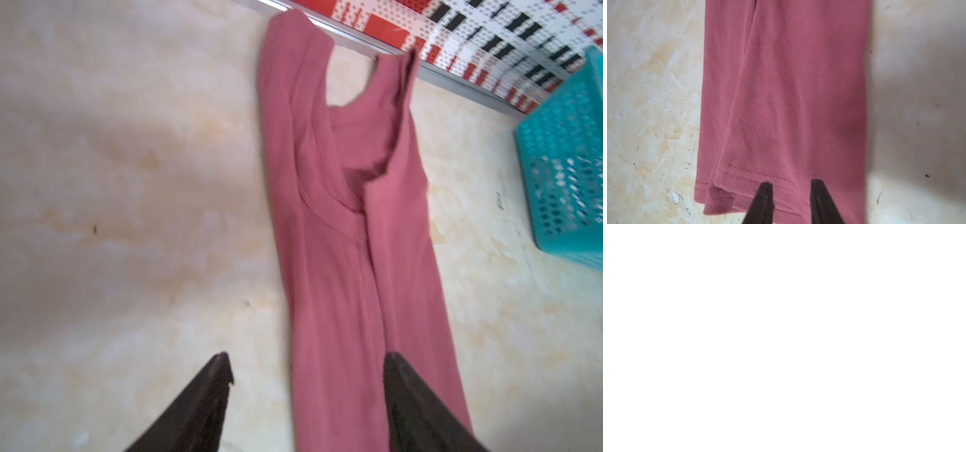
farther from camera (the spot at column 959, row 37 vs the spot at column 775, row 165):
the spot at column 775, row 165
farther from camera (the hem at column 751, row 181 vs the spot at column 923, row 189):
the hem at column 751, row 181
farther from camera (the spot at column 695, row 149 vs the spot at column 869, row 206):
the spot at column 695, row 149
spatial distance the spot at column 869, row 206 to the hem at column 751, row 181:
8.8 cm
